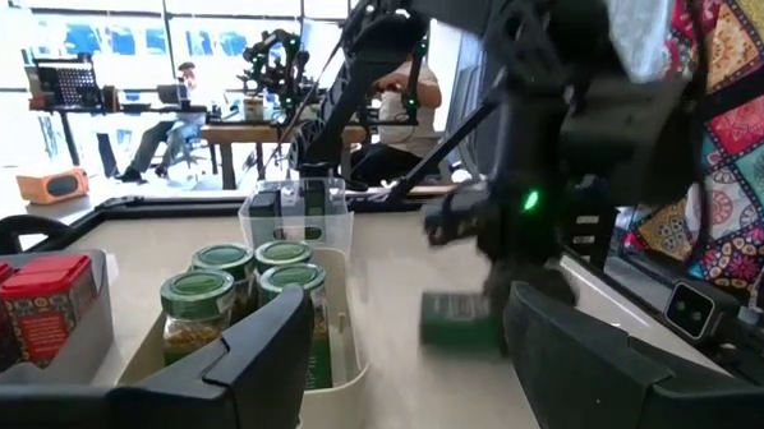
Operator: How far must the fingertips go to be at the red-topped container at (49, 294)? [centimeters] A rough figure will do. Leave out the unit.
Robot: 32
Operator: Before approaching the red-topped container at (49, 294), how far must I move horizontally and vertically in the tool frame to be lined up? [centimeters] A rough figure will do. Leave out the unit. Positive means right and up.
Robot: (-25, -9)
